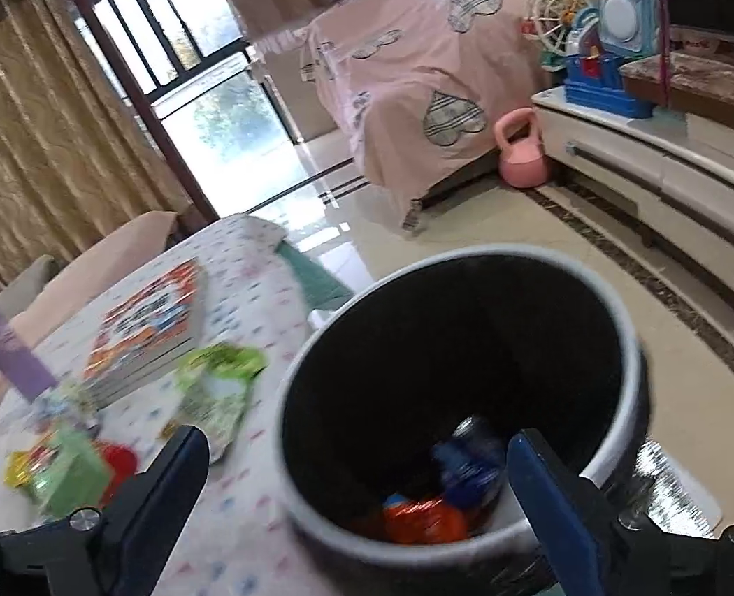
Camera distance of the surface at <395, 179>?
134.9 centimeters.
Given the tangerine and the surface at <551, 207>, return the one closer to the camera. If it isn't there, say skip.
skip
The surface at <191, 249> is it farther from camera than the surface at <414, 227>? Write 1 for yes and 0 for no.
0
Find a blue wrapper and give the pixel. If it isn't there, say skip.
<468, 467>
